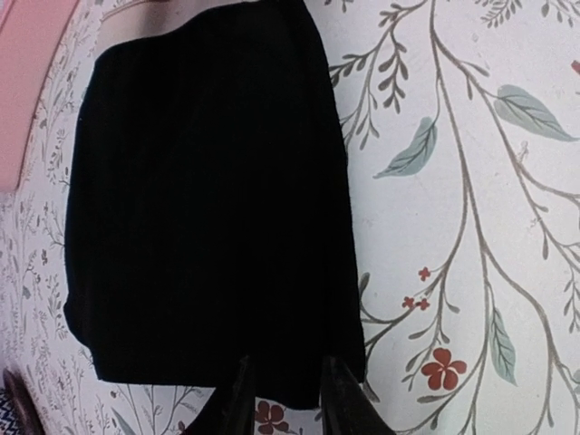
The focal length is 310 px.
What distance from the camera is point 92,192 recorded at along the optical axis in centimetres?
15.7

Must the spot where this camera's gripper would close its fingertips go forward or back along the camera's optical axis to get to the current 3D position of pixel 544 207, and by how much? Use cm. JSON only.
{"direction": "back", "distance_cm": 1.7}

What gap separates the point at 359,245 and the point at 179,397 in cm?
12.7

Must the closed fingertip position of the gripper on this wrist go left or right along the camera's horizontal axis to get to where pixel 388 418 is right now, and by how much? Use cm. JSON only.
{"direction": "right", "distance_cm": 3.8}

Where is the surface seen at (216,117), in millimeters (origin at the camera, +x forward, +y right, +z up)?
(125, -30, 41)

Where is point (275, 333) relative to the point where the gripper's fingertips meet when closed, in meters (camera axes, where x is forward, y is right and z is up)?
(0.016, -0.005, 0.007)

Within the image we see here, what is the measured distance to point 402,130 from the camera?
0.100m

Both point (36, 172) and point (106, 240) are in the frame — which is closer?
point (106, 240)

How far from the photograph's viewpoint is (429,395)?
0.089 m

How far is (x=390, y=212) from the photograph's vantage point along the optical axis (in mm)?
101

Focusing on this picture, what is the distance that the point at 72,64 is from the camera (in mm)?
227

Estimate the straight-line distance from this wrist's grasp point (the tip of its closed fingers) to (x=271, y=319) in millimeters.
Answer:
22

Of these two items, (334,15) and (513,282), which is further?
(334,15)

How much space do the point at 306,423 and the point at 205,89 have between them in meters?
0.152

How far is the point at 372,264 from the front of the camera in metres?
0.103

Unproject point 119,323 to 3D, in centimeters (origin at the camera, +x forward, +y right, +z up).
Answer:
(13.6, -8.7, -5.7)

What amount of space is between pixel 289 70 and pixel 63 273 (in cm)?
22.9

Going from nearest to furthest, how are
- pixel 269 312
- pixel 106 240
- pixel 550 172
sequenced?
pixel 550 172, pixel 269 312, pixel 106 240

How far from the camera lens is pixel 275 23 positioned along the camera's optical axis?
0.389ft

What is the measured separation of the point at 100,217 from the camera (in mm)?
153

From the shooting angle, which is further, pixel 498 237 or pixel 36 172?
pixel 36 172

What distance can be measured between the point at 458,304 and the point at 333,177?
0.062 m

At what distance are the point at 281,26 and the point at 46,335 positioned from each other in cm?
33.2

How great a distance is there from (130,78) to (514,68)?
0.181m

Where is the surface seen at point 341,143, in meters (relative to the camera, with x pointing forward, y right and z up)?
(0.109, 0.019, 0.025)

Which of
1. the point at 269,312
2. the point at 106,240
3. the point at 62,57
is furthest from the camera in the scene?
the point at 62,57

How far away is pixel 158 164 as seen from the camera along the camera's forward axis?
13.8cm
